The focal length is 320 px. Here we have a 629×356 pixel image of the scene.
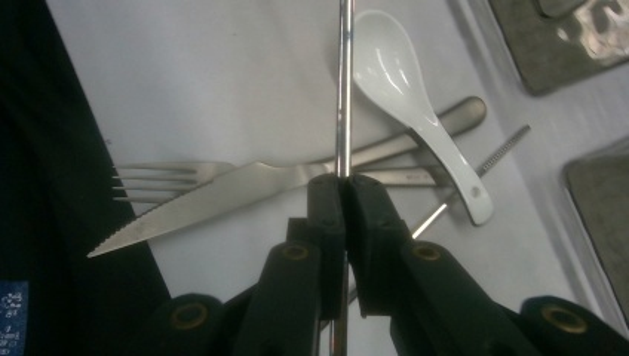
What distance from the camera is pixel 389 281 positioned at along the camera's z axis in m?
0.072

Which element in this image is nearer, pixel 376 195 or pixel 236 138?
pixel 376 195

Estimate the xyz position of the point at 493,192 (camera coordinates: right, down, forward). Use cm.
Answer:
(11.0, 0.9, 19.6)

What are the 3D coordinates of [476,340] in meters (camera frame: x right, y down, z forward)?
(0.023, 0.023, 0.046)

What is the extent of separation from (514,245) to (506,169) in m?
0.046

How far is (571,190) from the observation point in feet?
0.639

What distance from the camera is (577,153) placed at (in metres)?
0.202

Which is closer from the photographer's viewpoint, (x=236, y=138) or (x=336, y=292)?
(x=336, y=292)

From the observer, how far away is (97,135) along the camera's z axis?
0.180 m

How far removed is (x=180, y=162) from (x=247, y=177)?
42 millimetres

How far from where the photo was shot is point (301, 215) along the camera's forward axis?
186 mm

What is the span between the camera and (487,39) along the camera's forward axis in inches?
7.90

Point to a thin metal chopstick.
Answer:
[343, 82]

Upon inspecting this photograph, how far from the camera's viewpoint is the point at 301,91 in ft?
0.624

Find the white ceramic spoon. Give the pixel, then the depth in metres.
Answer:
(416, 95), 0.184 metres

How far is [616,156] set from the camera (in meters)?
0.176

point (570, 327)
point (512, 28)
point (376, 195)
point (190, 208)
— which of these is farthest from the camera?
point (512, 28)

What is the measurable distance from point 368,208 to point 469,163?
5.76 inches

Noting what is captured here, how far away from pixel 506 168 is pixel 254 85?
0.161 m
